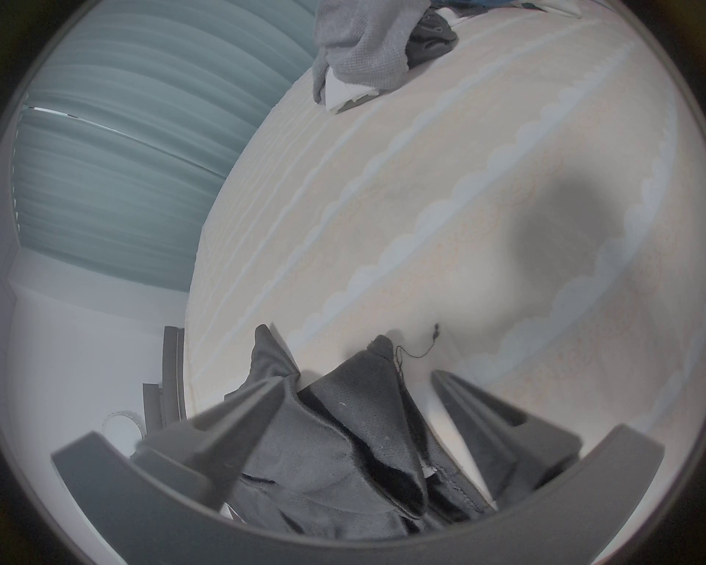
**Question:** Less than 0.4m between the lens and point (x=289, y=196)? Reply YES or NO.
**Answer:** YES

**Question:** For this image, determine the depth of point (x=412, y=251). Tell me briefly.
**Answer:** Seen from the camera, point (x=412, y=251) lies at a depth of 10.8cm.

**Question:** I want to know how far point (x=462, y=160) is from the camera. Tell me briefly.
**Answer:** Point (x=462, y=160) lies at roughly 9.6cm from the camera.

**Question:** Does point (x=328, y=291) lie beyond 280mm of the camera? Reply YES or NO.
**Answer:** NO

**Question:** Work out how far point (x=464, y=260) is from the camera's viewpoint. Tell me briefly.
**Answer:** Looking through the camera, point (x=464, y=260) is about 8.8cm away.

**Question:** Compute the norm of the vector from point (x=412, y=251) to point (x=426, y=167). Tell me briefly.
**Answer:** In the real scene, point (x=412, y=251) and point (x=426, y=167) are separated by 6.1cm, point to point.

